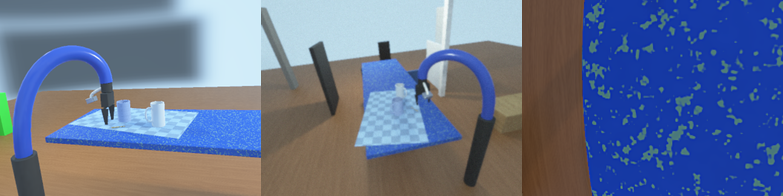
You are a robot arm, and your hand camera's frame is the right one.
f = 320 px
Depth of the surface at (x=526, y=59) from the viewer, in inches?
Roughly 40.2 in from the viewpoint.
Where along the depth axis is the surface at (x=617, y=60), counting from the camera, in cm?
16.6 cm, roughly.
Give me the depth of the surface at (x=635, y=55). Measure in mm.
That's 161 mm.
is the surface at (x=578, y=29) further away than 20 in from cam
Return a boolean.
True
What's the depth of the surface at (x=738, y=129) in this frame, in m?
About 0.144 m from the camera.
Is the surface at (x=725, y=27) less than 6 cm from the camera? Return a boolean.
False
